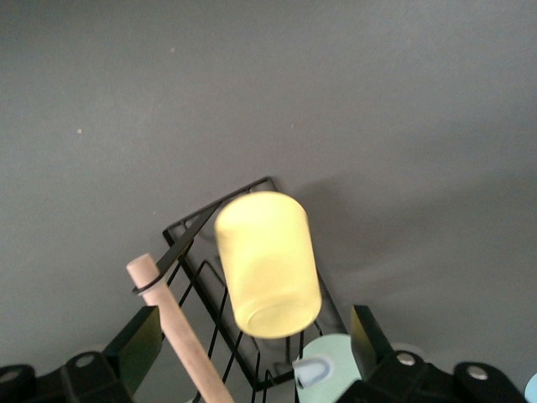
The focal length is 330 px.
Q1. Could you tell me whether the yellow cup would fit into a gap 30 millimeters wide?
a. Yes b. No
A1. b

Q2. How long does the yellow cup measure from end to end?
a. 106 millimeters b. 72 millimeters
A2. a

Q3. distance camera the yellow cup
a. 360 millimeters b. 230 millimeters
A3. b

